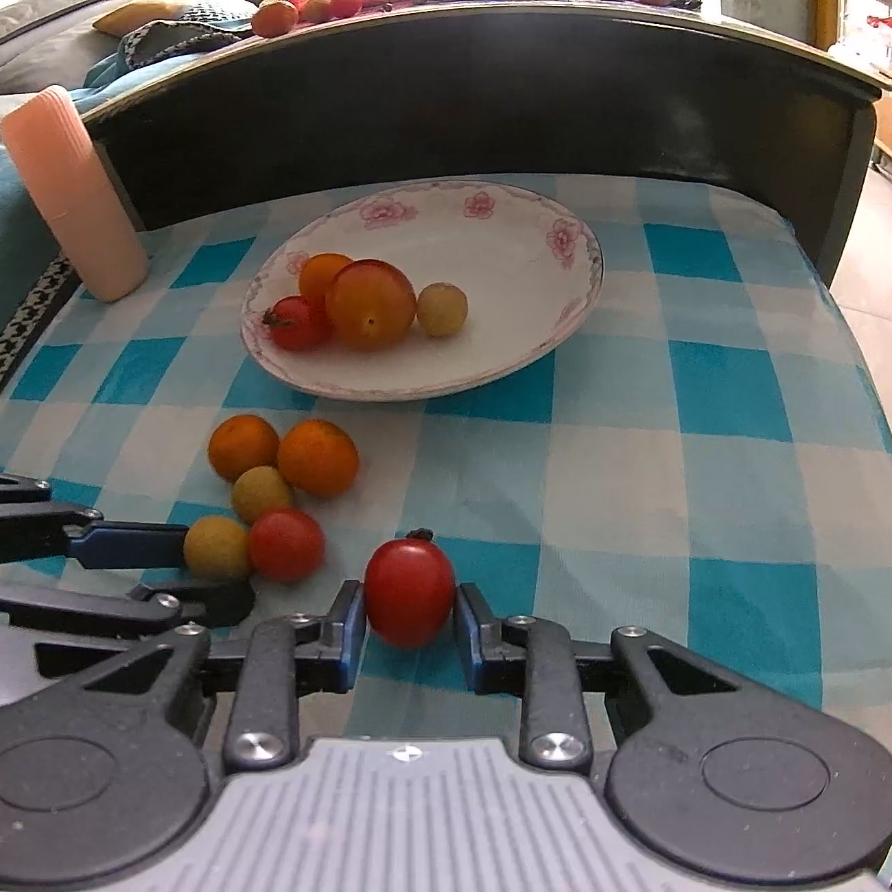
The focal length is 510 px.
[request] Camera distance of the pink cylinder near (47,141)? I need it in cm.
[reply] About 22.9 centimetres.
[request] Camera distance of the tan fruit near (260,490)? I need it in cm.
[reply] About 19.9 centimetres.
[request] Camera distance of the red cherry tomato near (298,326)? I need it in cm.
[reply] About 23.2 centimetres.
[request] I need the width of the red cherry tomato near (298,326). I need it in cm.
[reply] 2.8 centimetres wide.
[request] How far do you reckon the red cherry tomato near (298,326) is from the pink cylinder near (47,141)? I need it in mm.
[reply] Looks like 253 millimetres.
